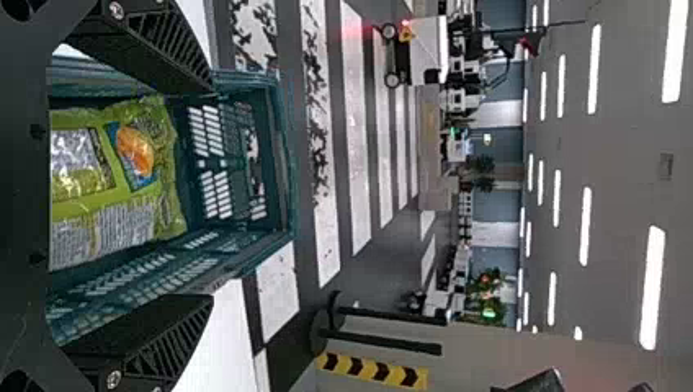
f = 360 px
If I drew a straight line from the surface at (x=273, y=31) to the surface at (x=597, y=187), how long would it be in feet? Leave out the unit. 16.7
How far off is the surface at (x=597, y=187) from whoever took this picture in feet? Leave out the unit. 16.6
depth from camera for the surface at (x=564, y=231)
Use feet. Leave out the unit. 22.7
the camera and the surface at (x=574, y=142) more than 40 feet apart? No.
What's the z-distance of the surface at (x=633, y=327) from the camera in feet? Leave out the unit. 12.5
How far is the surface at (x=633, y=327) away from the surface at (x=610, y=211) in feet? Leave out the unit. 4.8
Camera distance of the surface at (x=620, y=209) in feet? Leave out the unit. 13.9
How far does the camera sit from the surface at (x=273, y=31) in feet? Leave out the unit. 6.7
